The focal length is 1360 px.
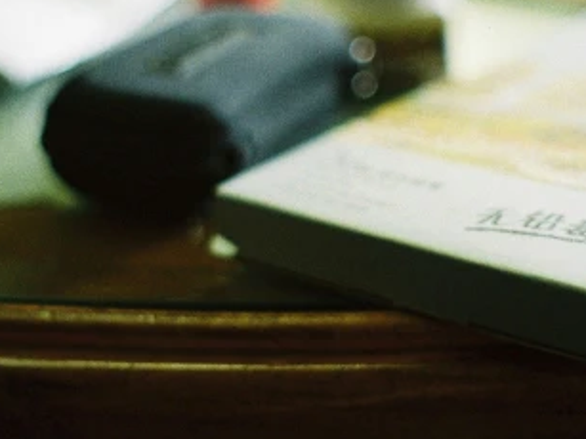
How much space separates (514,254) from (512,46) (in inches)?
11.7

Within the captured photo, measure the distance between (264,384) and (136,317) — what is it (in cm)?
6

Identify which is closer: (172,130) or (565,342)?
(565,342)

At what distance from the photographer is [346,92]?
69 cm

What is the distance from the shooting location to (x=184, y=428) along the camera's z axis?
0.51m

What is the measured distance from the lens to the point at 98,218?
0.60 m

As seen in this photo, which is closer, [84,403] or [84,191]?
[84,403]

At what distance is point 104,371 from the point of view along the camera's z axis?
20.0 inches

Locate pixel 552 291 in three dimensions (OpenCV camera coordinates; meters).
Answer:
(0.09, 0.02, 0.45)

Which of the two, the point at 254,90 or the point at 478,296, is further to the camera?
the point at 254,90

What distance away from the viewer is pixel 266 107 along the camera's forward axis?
1.99 feet

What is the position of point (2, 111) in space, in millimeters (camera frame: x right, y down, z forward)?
(-152, -57, 717)

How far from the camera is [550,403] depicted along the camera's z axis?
48 centimetres

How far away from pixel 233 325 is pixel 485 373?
0.31 feet

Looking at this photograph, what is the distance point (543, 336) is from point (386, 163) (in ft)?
0.39

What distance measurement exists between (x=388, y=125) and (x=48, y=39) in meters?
0.26

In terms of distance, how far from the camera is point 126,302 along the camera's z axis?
0.53 meters

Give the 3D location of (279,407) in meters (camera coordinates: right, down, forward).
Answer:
(0.00, 0.07, 0.50)

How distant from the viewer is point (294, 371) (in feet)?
1.62

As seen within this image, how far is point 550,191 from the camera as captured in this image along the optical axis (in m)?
0.52

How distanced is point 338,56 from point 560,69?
108mm
